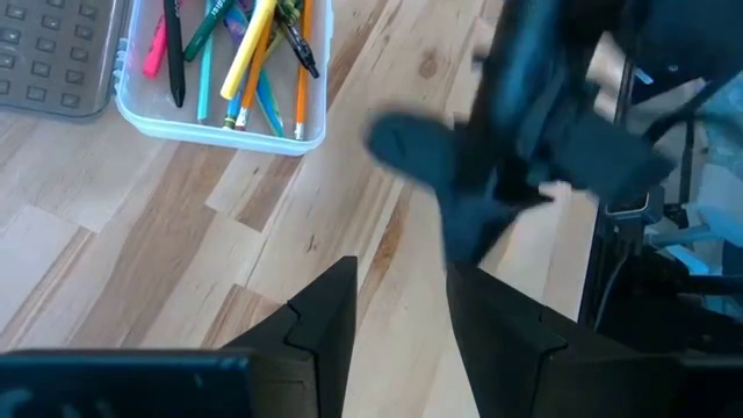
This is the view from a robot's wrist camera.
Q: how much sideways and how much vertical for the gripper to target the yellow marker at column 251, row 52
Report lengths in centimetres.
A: 9.9 left; 7.1 up
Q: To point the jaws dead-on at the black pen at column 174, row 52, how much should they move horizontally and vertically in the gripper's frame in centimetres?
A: 15.3 left; 7.1 up
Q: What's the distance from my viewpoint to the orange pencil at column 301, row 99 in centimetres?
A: 30.2
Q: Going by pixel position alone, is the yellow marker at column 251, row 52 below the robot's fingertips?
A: no
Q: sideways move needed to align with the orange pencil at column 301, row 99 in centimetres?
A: 6.9 left
